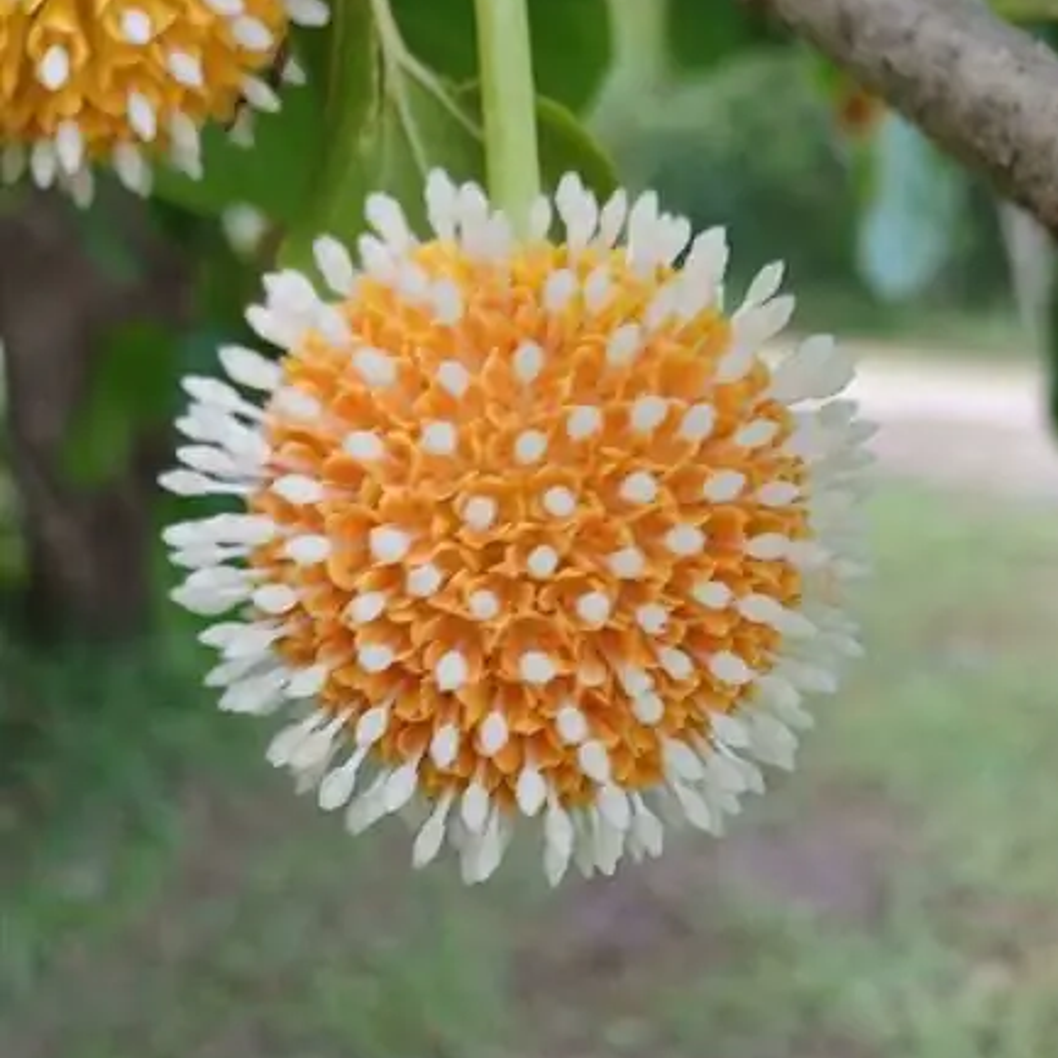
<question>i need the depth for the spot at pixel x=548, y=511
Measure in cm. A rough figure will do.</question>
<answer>23</answer>
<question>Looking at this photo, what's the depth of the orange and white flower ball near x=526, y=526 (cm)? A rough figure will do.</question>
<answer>23</answer>
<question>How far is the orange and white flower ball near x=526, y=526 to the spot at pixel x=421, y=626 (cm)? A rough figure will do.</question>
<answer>1</answer>
